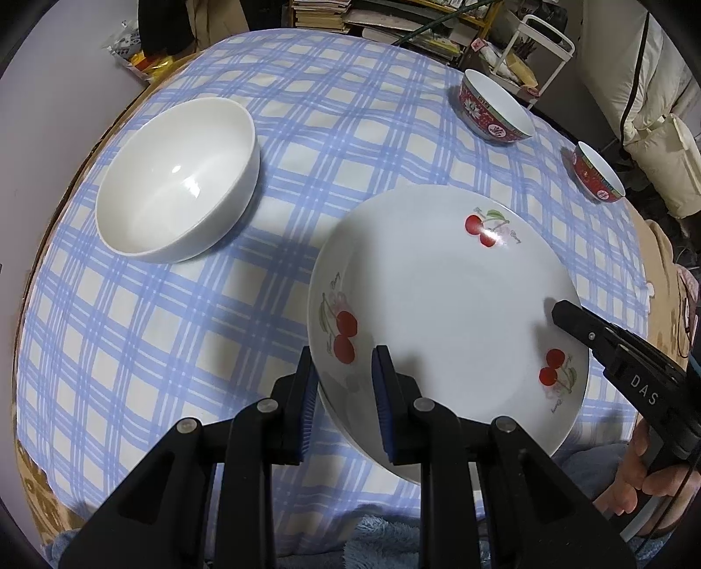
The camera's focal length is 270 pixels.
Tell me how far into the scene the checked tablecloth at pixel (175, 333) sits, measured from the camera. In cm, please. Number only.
17.1
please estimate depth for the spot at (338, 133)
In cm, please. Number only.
22.8
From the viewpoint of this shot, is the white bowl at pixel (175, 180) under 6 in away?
nope
